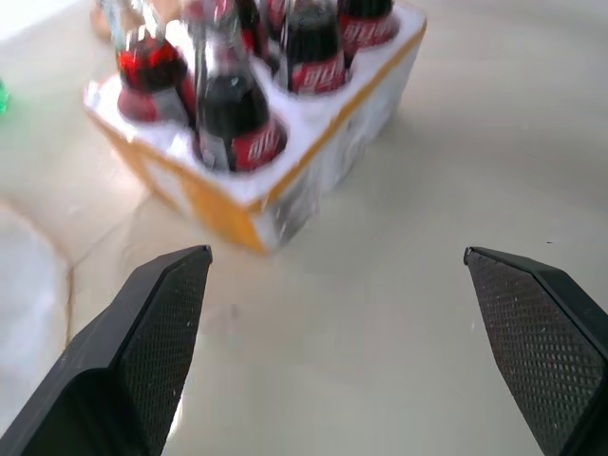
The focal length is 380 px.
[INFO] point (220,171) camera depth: 248mm.
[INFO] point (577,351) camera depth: 62mm.
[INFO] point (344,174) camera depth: 344mm.
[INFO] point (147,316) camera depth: 65mm.
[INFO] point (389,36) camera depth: 313mm.
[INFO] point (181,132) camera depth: 266mm.
